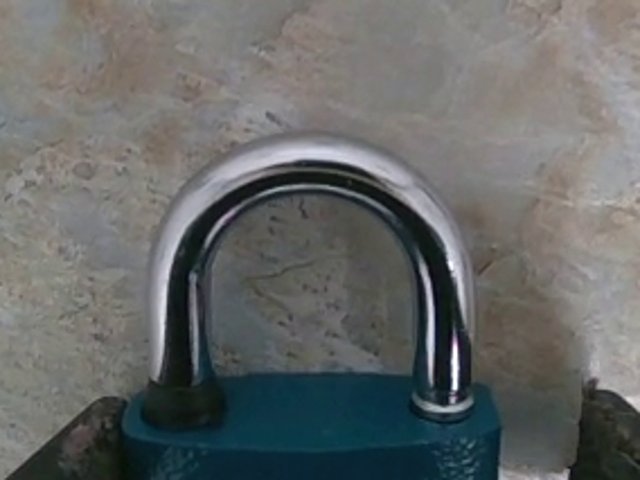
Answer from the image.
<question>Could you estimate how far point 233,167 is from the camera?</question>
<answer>approximately 8.7 centimeters</answer>
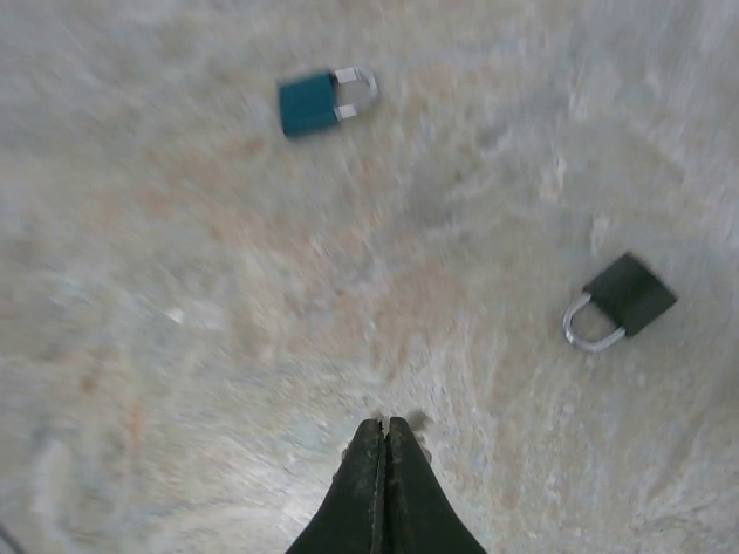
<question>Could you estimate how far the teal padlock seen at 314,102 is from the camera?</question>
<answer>approximately 27.8 centimeters</answer>
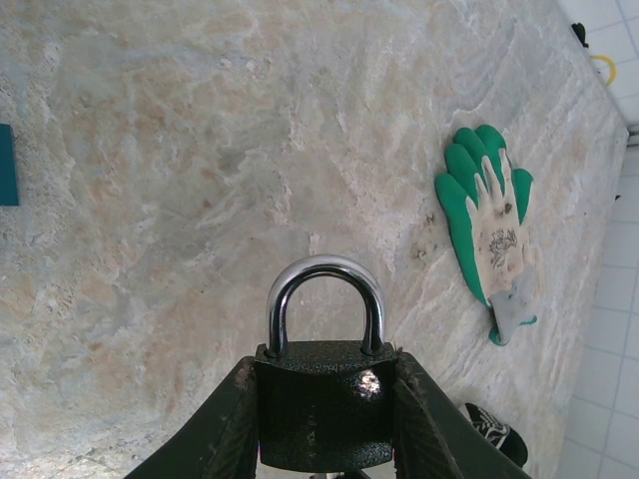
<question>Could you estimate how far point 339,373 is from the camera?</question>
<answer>approximately 8.9 centimeters</answer>
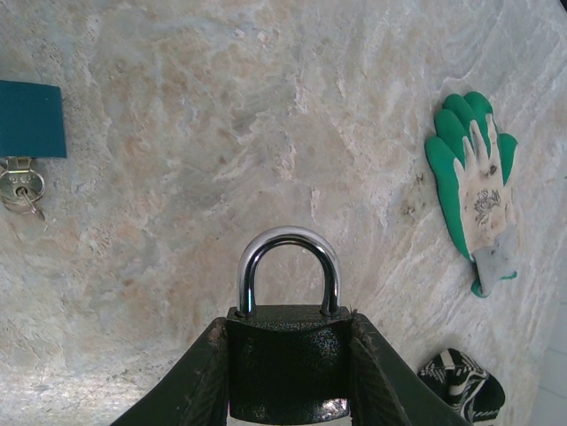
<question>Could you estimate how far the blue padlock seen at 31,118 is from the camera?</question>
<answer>approximately 16.1 centimeters</answer>
